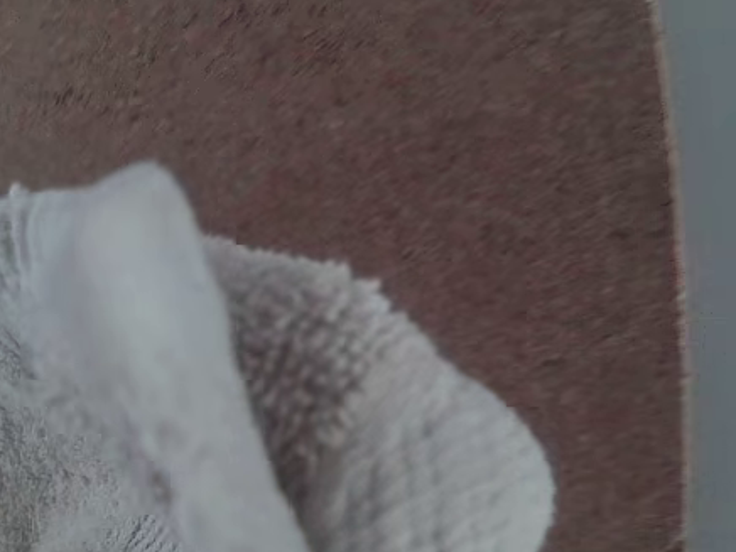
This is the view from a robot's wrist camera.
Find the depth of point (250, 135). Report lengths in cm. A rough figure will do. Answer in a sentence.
The camera sees point (250, 135) at a depth of 18 centimetres.
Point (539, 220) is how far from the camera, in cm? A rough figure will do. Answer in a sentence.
From where the picture was taken, point (539, 220) is about 15 centimetres away.
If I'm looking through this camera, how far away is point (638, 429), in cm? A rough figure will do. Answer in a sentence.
Point (638, 429) appears at a camera distance of 15 centimetres.
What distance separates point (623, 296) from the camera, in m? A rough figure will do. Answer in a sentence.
The estimated depth of point (623, 296) from the camera is 0.15 metres.
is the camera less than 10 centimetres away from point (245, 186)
No.
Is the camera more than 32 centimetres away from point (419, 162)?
No.
